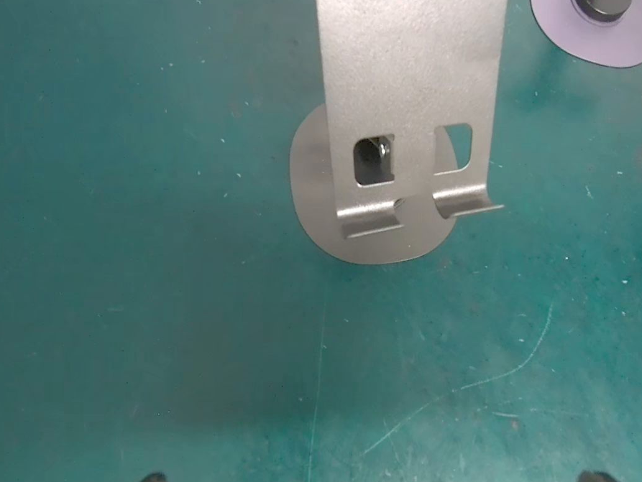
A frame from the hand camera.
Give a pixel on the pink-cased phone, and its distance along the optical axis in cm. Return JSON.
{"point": null, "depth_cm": null}

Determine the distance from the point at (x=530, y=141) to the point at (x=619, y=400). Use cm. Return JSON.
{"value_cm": 12.7}

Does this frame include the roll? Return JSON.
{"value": false}

